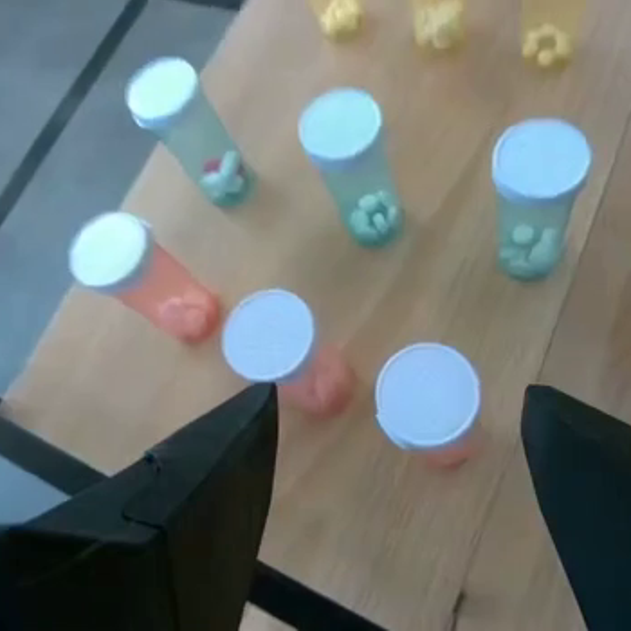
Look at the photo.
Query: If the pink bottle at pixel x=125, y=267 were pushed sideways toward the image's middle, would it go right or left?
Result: right
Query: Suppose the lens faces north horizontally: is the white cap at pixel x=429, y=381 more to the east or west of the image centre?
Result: east
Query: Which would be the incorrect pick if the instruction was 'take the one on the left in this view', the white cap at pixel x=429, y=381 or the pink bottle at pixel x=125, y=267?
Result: the white cap
